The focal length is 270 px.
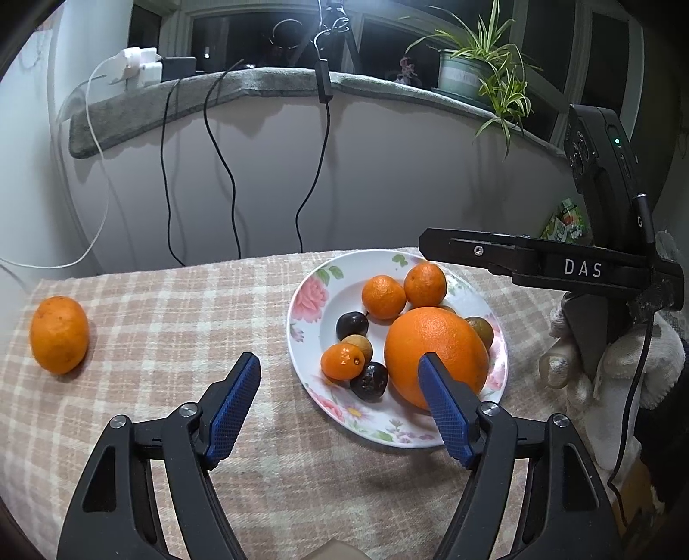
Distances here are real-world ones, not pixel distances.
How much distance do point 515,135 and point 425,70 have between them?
0.722 metres

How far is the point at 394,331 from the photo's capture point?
0.556 ft

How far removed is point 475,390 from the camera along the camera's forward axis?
0.136 meters

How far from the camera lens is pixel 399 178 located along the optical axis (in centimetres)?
44.4

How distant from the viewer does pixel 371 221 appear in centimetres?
49.7

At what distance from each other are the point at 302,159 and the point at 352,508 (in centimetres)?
42.8

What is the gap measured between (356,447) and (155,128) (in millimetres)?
449

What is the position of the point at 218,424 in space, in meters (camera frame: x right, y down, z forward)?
(-0.038, 0.044, 0.069)

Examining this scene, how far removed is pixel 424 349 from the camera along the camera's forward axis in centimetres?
14.6

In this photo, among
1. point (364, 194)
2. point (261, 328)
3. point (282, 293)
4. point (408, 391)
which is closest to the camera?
point (408, 391)

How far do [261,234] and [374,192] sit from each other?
217mm

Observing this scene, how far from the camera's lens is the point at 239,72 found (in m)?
0.252

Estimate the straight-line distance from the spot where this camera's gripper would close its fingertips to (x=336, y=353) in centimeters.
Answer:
2.8

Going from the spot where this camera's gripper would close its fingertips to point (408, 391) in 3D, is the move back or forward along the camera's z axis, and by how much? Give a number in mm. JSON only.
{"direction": "forward", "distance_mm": 20}

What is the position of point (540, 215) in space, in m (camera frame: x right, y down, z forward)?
(0.601, -0.212, 0.602)

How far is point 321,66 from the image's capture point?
0.266 meters

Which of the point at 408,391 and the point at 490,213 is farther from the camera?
the point at 490,213

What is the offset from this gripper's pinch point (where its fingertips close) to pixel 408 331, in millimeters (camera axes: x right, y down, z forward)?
(43, -7, 29)

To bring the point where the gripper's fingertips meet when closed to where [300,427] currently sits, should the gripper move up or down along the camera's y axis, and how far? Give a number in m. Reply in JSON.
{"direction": "down", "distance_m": 0.061}

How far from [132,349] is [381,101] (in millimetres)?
447

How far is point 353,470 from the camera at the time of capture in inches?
5.60

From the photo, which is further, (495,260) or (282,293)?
(282,293)

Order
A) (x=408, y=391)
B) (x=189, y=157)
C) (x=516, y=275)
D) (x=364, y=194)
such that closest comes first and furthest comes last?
(x=516, y=275), (x=408, y=391), (x=189, y=157), (x=364, y=194)

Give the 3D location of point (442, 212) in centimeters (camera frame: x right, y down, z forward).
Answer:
(22.0, -15.8, 52.3)

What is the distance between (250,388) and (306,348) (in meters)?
0.075

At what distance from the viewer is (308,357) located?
171mm
